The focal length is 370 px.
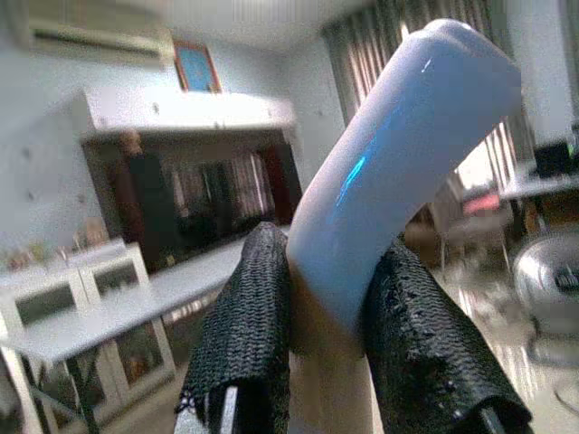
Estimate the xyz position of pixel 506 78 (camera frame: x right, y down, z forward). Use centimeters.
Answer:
(4.2, -2.6, 7.1)

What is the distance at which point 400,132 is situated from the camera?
0.07 meters

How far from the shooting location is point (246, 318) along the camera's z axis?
61 millimetres

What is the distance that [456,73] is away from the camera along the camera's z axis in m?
0.07

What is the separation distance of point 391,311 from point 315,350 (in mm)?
25

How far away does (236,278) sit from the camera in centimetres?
7.5

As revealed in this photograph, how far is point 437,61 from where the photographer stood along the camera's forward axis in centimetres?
6.9

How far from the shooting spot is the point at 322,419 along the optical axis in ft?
0.29

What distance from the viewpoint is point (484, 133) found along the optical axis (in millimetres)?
74

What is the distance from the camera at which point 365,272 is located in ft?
0.24

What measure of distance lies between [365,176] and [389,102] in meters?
0.01

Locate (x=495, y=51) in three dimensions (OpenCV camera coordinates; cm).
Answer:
(4.2, -3.3, 7.6)

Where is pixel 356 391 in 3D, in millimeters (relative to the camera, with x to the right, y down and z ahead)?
(16, 42, 86)

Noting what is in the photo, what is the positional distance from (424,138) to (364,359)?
0.163 feet

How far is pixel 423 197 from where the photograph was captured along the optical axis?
75mm

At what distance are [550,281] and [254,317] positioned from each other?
1.40 meters

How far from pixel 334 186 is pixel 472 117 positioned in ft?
0.10
